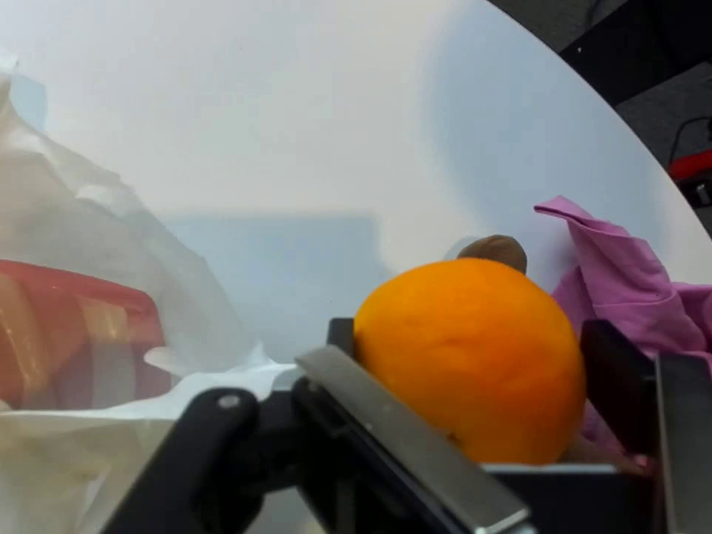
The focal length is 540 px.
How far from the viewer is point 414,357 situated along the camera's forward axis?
131 mm

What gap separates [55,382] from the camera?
27.8 cm

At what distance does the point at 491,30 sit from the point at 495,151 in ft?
0.26

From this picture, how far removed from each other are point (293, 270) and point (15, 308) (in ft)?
0.47

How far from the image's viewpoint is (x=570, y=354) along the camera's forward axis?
14.1 cm

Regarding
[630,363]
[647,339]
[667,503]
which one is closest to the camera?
[667,503]

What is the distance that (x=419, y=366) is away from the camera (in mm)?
129

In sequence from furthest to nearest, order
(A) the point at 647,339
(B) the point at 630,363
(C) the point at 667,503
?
(A) the point at 647,339, (B) the point at 630,363, (C) the point at 667,503

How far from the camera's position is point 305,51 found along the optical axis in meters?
0.33

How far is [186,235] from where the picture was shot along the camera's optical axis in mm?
319

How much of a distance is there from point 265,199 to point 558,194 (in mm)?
186

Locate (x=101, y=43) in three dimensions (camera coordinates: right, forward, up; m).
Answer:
(-0.147, 0.319, 0.129)

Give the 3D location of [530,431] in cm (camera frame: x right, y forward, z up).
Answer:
(4.2, 12.9, -3.9)

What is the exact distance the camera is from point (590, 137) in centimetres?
35.4

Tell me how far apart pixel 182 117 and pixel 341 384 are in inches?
10.24

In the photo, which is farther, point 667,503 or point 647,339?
point 647,339

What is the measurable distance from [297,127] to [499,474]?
0.28m

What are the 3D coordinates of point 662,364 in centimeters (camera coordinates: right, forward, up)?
(7.2, 12.6, -2.3)

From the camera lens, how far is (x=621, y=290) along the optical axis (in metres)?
0.30

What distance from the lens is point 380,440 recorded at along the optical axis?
90mm

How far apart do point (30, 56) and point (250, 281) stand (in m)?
0.18

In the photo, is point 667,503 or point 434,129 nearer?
point 667,503
